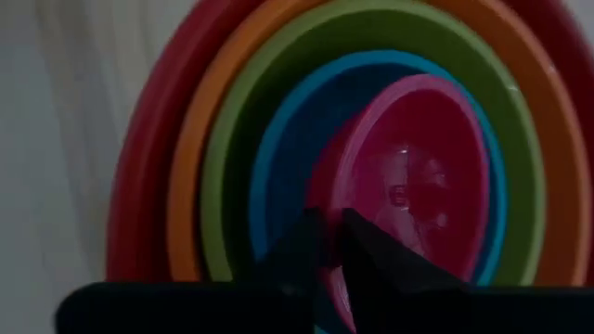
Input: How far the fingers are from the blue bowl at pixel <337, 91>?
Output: 5.3 cm
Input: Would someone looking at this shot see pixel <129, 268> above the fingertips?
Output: no
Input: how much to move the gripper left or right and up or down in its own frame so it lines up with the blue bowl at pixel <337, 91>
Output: right 0.6 cm and up 4.2 cm
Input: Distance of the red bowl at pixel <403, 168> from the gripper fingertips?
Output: 5.9 cm
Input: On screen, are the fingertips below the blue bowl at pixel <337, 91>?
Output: yes
